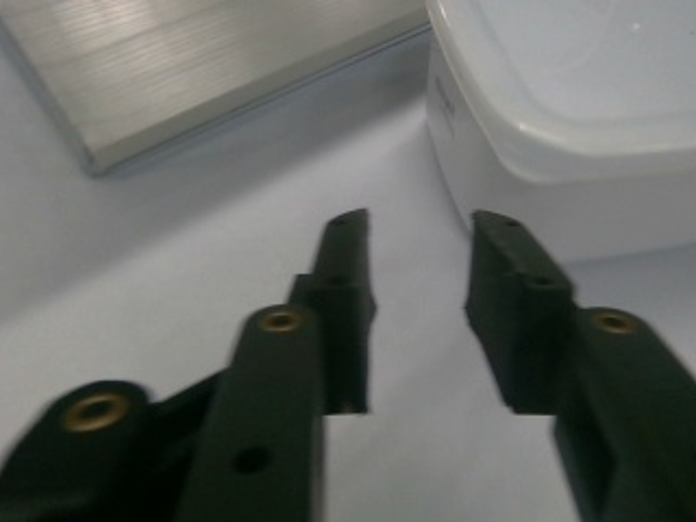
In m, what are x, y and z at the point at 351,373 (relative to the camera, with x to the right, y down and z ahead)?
(0.001, 0.020, 0.085)

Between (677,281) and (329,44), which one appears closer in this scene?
(677,281)

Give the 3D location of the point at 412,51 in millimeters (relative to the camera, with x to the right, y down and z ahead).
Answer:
(34, -112, 248)

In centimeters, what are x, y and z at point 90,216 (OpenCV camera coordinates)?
(-9.9, -1.7, 19.1)

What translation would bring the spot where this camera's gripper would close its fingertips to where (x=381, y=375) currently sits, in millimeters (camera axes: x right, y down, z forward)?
(-9, 34, 39)

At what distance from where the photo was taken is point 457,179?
17.4cm

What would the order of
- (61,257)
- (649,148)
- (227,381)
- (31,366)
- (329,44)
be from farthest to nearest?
1. (329,44)
2. (61,257)
3. (31,366)
4. (649,148)
5. (227,381)

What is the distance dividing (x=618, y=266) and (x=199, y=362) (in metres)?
0.15

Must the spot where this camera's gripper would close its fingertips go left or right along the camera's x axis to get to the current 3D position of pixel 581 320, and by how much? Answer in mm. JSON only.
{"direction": "right", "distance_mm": 18}

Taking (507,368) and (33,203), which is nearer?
(507,368)

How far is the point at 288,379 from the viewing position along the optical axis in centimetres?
6.5

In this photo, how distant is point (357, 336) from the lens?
8.4 cm

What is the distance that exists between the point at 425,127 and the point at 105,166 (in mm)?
135

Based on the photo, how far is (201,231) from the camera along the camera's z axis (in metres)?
0.18

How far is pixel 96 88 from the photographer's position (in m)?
0.21

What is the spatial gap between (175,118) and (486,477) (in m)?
0.18

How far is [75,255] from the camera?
180mm

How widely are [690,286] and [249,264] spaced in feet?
0.53

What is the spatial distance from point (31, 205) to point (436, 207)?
15.9 cm

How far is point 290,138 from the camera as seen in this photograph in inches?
8.37

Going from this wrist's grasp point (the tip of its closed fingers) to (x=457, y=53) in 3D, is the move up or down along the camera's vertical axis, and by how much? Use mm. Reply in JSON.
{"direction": "up", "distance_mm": 62}

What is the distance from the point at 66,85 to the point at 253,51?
8.2cm

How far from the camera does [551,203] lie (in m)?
0.13

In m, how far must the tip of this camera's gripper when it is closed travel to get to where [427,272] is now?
0.06

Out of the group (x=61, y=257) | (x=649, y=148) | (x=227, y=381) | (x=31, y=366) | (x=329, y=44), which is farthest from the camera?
(x=329, y=44)

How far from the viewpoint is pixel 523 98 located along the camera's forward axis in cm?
12.1

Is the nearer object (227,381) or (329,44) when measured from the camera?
(227,381)
